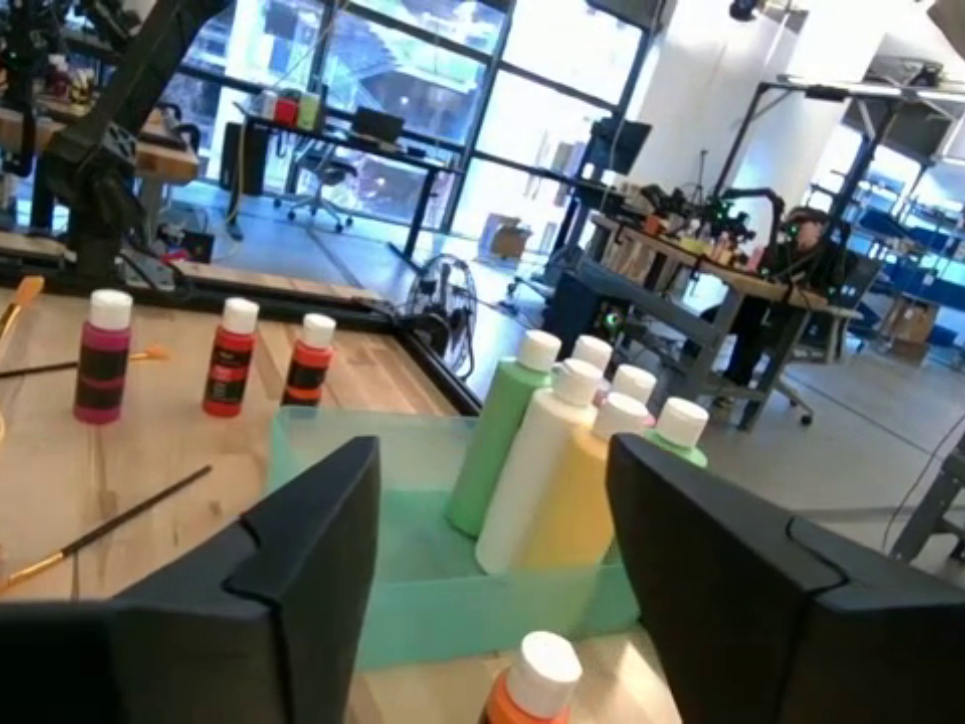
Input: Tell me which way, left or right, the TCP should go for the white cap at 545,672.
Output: Right.
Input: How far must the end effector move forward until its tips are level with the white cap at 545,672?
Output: 103 mm.
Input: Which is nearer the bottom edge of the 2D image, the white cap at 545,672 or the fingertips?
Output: The white cap at 545,672.
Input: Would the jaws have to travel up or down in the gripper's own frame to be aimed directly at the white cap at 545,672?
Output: Down.
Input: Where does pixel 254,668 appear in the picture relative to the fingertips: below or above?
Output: Below.
